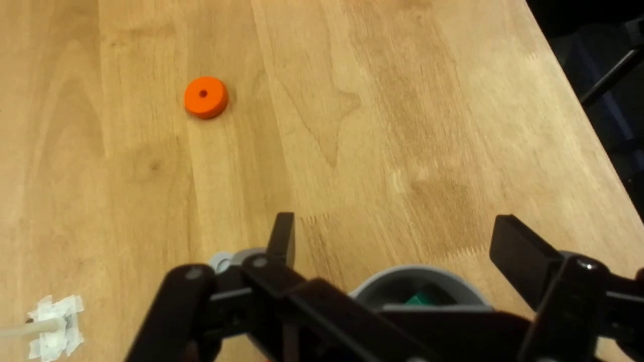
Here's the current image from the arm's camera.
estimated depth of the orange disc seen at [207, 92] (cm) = 31.1
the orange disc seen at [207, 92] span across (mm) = 38
